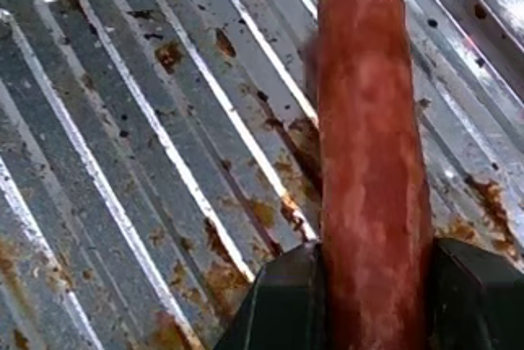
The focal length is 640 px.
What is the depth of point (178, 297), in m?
0.11
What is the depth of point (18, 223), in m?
0.11
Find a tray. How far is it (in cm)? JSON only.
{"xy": [34, 228], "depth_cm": 10.9}
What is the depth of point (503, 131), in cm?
13.9
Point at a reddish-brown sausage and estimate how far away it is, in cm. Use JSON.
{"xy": [370, 194], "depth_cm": 9.5}
